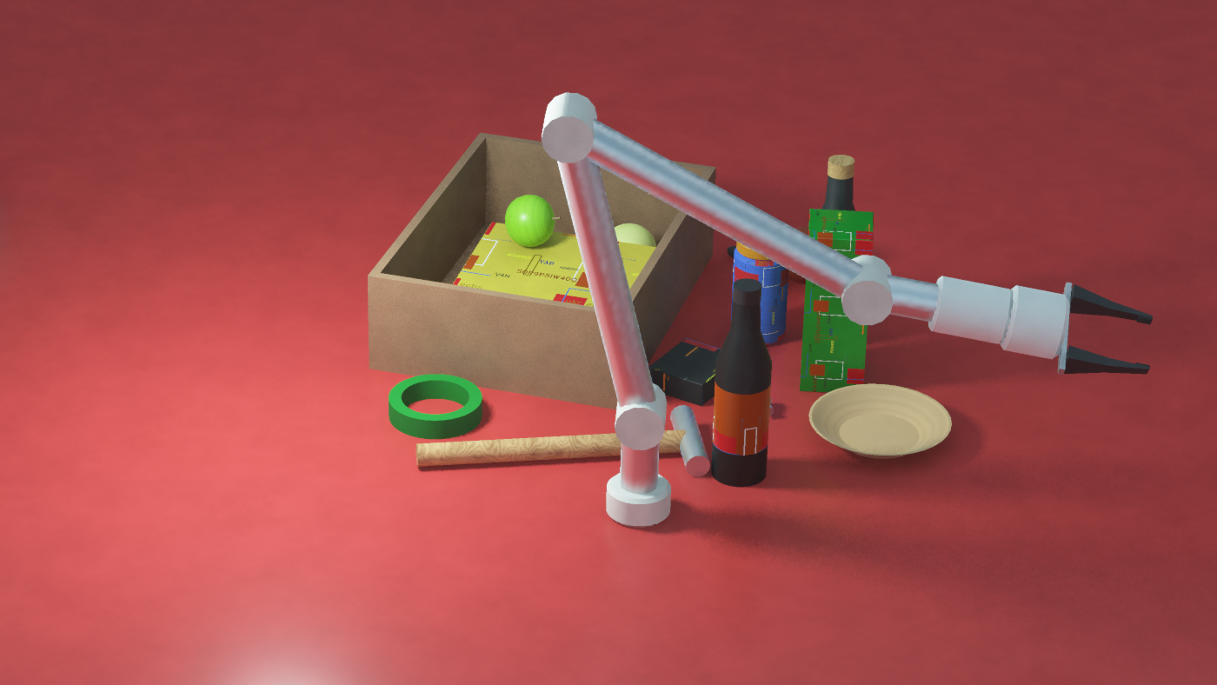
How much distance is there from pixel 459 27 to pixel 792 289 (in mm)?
882

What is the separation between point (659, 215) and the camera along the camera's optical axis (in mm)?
3994

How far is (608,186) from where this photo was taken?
3.996m

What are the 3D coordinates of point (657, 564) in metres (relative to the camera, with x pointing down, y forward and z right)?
(0.230, 3.396, 0.051)

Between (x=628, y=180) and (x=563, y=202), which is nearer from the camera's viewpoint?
(x=628, y=180)

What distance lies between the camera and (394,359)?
146.86 inches

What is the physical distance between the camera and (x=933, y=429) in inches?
142.78

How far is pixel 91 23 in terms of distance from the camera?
4595 millimetres

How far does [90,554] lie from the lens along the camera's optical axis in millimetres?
3391

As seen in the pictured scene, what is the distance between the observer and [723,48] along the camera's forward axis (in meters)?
4.564

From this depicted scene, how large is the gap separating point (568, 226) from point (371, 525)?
705 millimetres

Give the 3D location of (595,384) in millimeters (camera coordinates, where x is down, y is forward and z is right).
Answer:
(47, 3668, -14)

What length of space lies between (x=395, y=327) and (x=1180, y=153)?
1174 millimetres

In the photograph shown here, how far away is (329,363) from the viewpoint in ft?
12.316

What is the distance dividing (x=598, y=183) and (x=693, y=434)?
1.322 ft

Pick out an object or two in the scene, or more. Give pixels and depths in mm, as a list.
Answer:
- box (687, 372): 3696 mm

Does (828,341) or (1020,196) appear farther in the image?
(1020,196)

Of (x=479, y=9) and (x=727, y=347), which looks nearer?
(x=727, y=347)
